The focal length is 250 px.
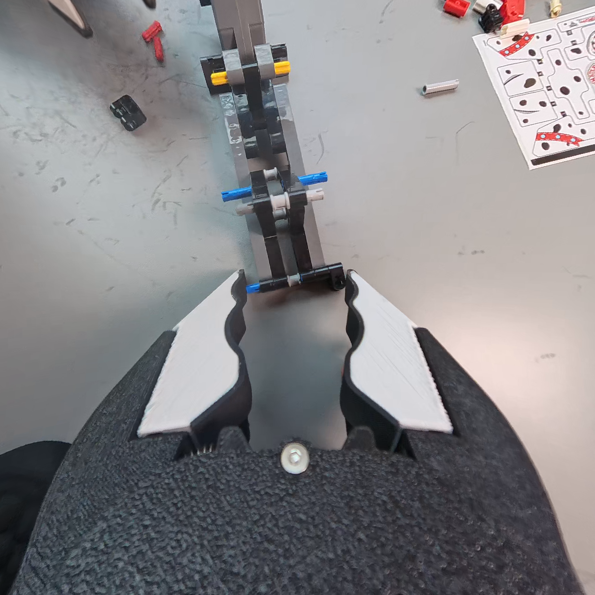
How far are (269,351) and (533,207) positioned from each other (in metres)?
0.194

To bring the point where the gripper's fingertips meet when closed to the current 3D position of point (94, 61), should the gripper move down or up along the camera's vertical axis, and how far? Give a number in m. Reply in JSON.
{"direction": "up", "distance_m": 0.146}

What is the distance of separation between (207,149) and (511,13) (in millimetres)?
231

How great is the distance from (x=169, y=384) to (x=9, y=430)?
5.96 inches

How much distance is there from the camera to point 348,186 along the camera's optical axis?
163mm

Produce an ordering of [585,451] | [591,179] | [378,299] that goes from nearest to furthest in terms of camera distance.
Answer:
[378,299] → [585,451] → [591,179]

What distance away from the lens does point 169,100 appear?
0.168 metres

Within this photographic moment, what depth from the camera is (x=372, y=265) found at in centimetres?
15.7

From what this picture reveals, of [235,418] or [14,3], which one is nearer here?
[235,418]

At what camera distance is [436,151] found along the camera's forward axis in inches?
6.58

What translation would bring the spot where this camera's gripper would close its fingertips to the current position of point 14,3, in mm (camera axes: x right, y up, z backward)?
(-198, 191, -22)

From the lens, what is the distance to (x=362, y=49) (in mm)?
176

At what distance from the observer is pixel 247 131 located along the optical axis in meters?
0.153

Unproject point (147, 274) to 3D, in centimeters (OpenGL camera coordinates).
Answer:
(-9.2, 1.4, -15.3)

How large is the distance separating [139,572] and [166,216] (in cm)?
16.3

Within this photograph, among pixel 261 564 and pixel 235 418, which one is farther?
pixel 235 418

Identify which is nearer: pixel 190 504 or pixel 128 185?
pixel 190 504

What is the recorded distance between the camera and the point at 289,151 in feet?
0.493

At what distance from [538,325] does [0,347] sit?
0.321 m

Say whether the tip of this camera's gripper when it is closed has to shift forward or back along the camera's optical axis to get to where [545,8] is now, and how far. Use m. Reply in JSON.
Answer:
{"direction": "forward", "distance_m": 0.030}

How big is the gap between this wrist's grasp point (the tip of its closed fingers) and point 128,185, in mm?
123

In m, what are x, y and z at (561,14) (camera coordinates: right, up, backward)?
(0.192, 0.206, -0.181)

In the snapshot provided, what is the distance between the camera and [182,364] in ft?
0.255

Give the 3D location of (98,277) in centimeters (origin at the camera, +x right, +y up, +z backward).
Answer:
(-12.1, 1.2, -15.2)

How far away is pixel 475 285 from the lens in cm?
15.6

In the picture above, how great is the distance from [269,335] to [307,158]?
0.118 metres

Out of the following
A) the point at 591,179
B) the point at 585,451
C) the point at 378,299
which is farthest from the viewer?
the point at 591,179
